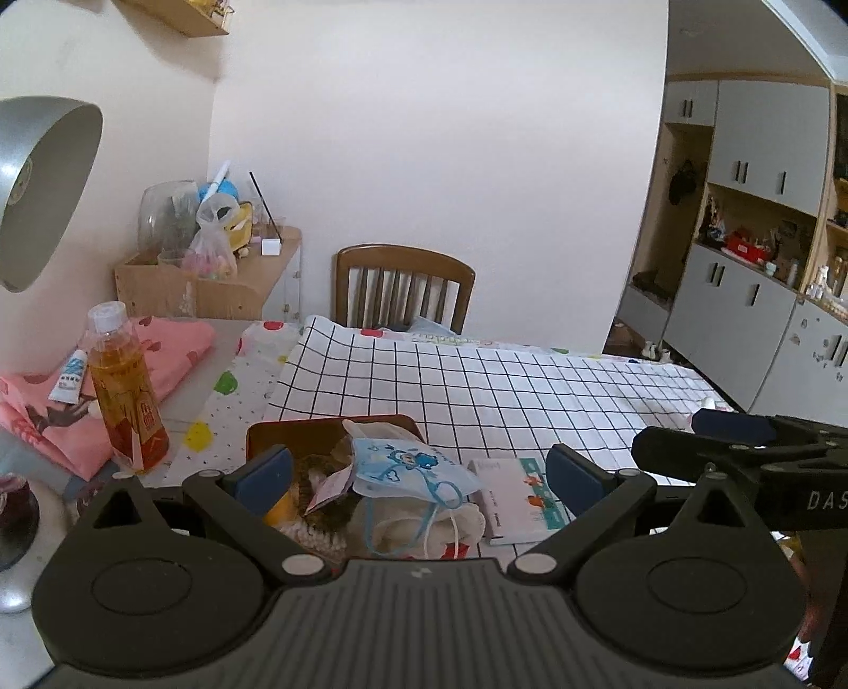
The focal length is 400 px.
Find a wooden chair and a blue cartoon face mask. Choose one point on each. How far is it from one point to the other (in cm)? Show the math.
Wooden chair: at (403, 286), depth ≈ 134.0 cm
Blue cartoon face mask: at (408, 469), depth ≈ 32.9 cm
Offset in the image plane ≈ 33.0 cm
Depth offset = 134.0 - 32.9 = 101.1 cm
Distance = sqrt(offset in the image plane^2 + depth offset^2) = sqrt(33.0^2 + 101.1^2) = 106.3 cm
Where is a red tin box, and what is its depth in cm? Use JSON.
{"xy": [254, 432], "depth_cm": 38.2}
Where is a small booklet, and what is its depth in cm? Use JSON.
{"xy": [517, 493], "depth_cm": 40.5}
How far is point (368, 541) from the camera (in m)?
0.301
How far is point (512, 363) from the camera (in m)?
0.717
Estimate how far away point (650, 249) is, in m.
2.952
